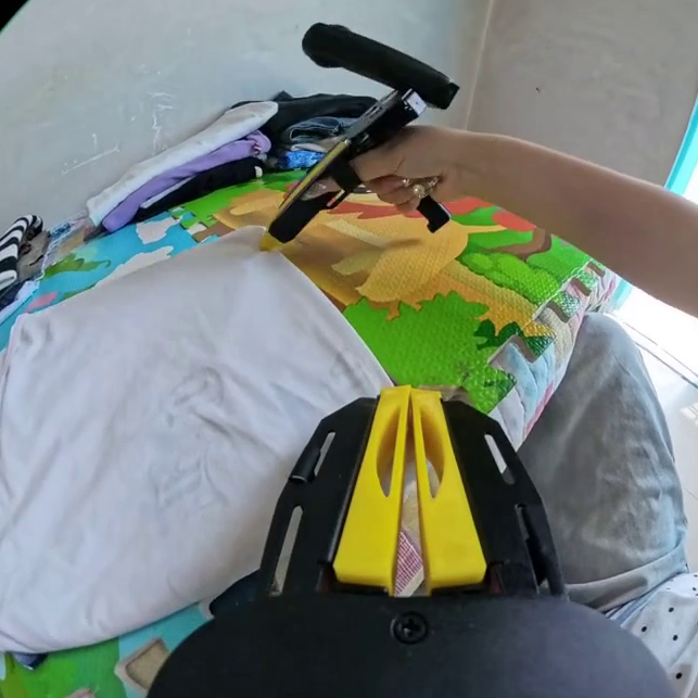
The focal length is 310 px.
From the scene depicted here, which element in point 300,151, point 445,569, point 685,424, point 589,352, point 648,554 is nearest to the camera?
point 445,569

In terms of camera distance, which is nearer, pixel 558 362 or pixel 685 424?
pixel 558 362

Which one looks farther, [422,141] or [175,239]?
[175,239]

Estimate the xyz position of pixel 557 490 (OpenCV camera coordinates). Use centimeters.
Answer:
(27.6, 18.9, 31.5)

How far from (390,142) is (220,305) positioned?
0.204 meters

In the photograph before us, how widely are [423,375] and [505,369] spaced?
0.070 meters

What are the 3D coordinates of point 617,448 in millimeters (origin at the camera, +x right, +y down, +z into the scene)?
(343, 124, 275)

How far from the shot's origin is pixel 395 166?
0.794ft

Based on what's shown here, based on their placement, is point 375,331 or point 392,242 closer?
point 375,331

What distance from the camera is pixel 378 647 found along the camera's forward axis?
0.036 meters

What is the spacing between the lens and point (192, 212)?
54.1 centimetres

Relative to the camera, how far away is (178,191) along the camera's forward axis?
0.584 metres

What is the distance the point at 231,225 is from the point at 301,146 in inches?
16.01

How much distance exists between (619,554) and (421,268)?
1.422 feet

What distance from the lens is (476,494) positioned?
68 millimetres

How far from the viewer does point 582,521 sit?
0.271 metres

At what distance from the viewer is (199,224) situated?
1.582 ft

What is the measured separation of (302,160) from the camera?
727 mm

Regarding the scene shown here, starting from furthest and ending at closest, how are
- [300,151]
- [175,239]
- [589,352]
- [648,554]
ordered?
[300,151]
[175,239]
[589,352]
[648,554]

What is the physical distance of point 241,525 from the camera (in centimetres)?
14.1

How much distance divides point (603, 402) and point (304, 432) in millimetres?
389

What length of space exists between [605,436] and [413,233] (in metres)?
0.379

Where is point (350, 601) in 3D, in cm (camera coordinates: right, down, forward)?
(-0.2, 4.7, 4.5)
